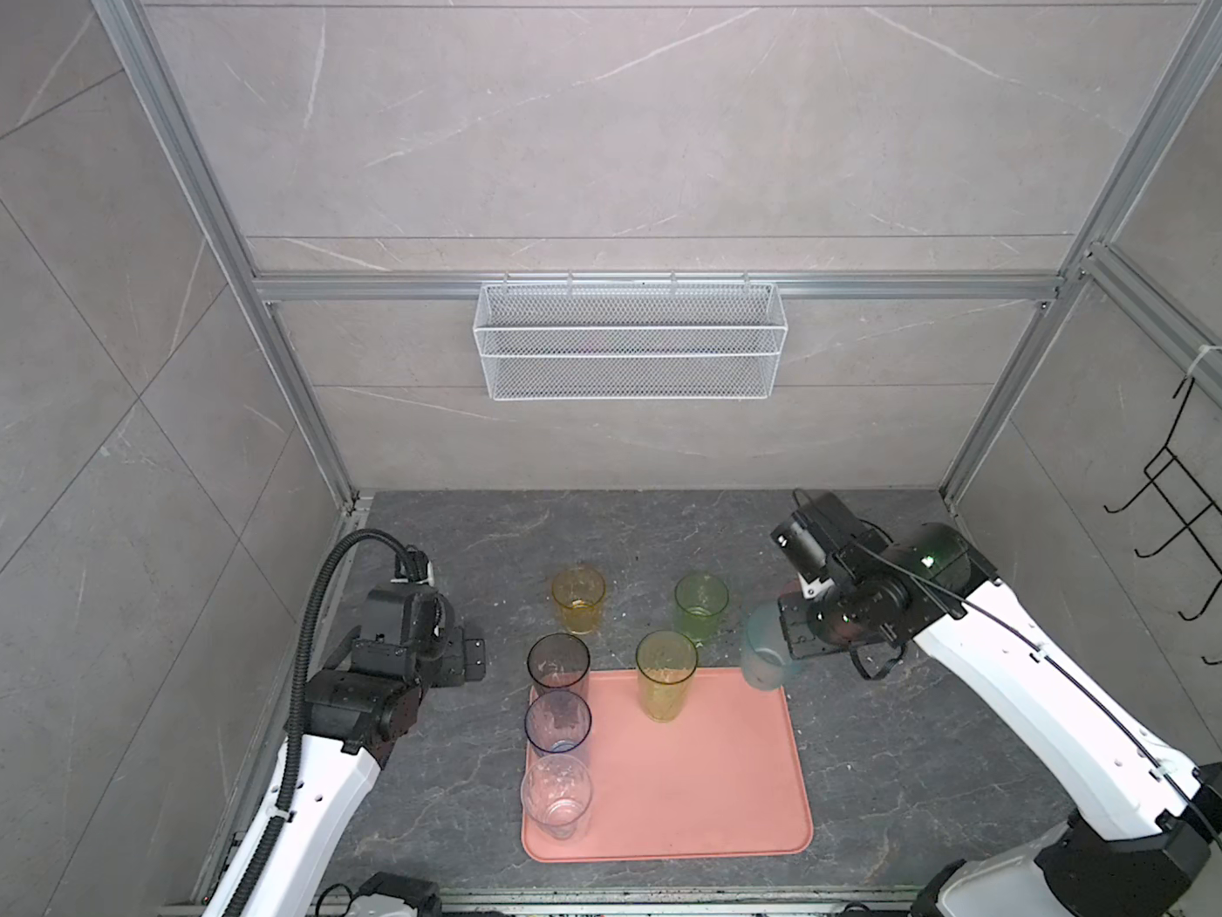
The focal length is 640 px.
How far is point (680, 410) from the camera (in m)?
1.138
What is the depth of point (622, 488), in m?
1.250
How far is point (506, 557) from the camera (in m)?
1.137
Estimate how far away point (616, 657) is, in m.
1.005
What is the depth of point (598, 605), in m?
0.967
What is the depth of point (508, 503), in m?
1.221
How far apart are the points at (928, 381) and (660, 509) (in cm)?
51.6
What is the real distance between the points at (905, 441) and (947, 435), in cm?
7.7
